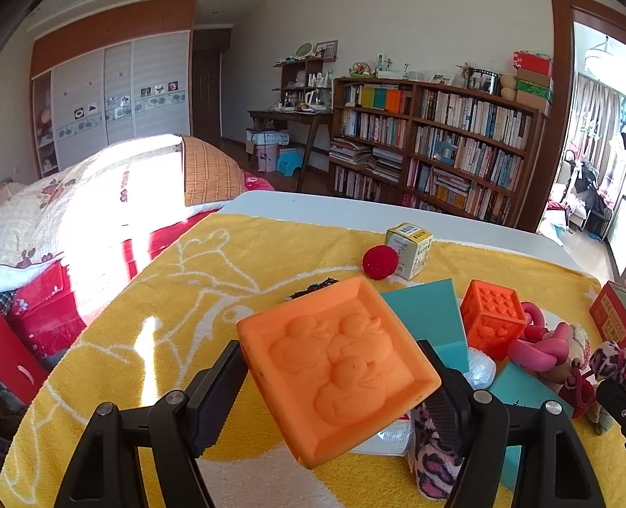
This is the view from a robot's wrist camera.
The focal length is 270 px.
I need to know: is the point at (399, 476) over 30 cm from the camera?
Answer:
no
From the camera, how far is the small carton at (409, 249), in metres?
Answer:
Somewhere near 0.292 m.
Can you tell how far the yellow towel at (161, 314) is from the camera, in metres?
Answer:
It's about 0.244 m away.
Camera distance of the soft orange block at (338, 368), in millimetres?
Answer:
About 78 mm.
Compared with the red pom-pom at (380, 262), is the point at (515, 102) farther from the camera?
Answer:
yes
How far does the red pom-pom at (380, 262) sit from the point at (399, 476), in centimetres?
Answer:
It comes to 22.2 cm.
